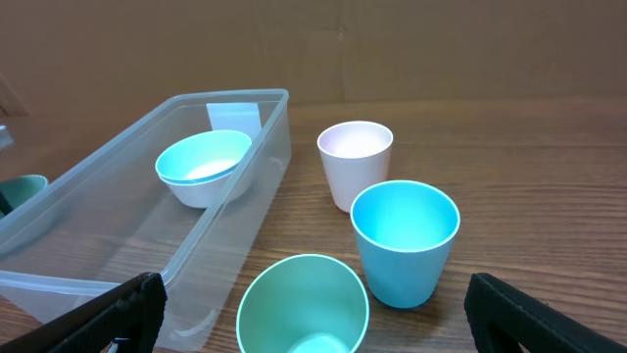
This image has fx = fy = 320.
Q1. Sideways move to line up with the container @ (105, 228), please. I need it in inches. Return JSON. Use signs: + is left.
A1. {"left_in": 9.0}

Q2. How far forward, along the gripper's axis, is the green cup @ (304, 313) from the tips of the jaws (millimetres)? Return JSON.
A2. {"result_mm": 96}

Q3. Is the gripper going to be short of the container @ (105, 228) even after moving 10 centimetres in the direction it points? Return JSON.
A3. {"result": true}

